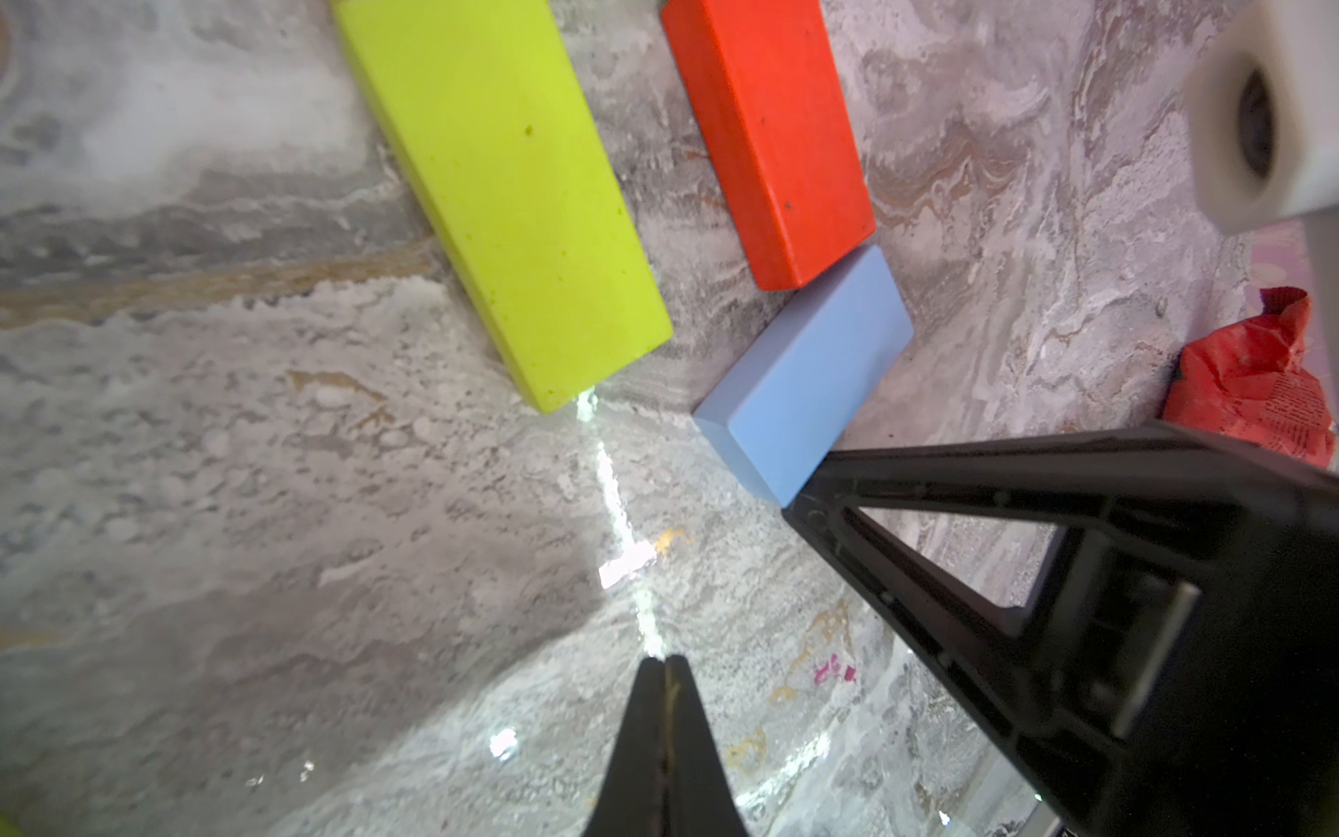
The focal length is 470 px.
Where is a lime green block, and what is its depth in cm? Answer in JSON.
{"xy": [467, 77], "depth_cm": 6.9}
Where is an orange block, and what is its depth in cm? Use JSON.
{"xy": [750, 47], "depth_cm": 9.2}
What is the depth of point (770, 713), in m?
0.143
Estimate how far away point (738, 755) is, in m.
0.139
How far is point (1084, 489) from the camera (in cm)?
8.3
